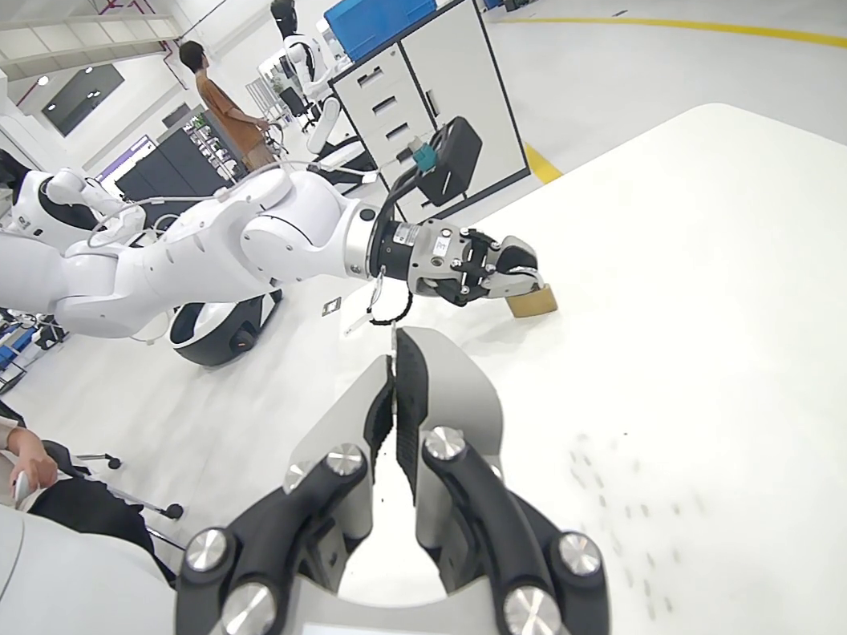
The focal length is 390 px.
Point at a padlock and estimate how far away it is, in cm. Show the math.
Position in the image: (535, 298)
Endpoints: (511, 311), (553, 296)
Size in the image = sqrt((553 - 511)^2 + (311 - 296)^2) = 45 px
Physical size: about 4.2 cm
Distance = focal length * physical size / size in the image = 390 * 4.2 / 45 = 36.4 cm
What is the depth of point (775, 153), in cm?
35.7
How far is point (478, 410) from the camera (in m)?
0.095
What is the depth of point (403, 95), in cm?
179.5
